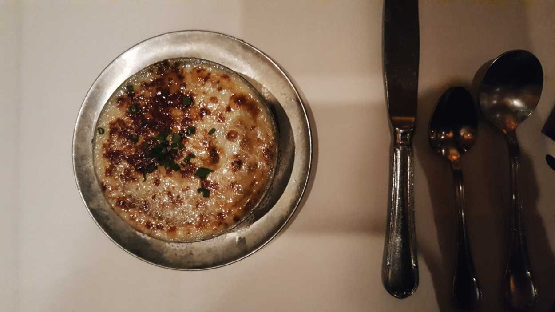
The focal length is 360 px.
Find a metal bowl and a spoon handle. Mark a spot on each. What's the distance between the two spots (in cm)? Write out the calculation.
Metal bowl: at (282, 179), depth ≈ 23.0 cm
Spoon handle: at (517, 246), depth ≈ 21.8 cm
Difference across the image ≈ 14.8 cm
Depth difference = 23.0 - 21.8 = 1.2 cm
Distance = sqrt(difference across the image^2 + depth difference^2) = sqrt(14.8^2 + 1.2^2) = 14.8 cm
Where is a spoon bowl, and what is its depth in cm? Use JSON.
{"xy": [511, 88], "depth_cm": 23.4}
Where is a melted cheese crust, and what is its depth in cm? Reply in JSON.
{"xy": [215, 152], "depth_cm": 21.3}
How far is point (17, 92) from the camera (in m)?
0.246
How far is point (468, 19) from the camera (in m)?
0.242
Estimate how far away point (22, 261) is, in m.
0.237
